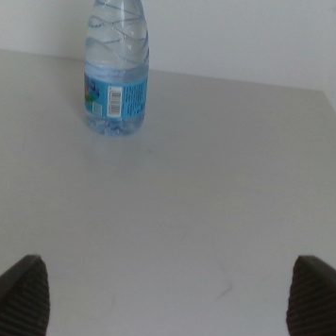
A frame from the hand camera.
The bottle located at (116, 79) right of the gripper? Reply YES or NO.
NO.
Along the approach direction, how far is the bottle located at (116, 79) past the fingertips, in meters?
0.311
